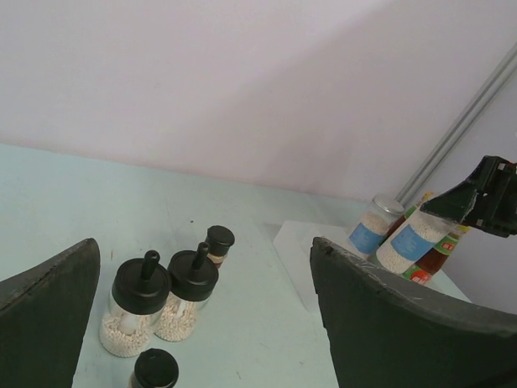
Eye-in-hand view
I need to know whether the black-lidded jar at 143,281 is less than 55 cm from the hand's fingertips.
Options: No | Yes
Yes
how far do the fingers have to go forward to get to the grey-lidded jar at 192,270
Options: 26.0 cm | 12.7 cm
12.7 cm
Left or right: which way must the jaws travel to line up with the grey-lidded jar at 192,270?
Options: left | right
left
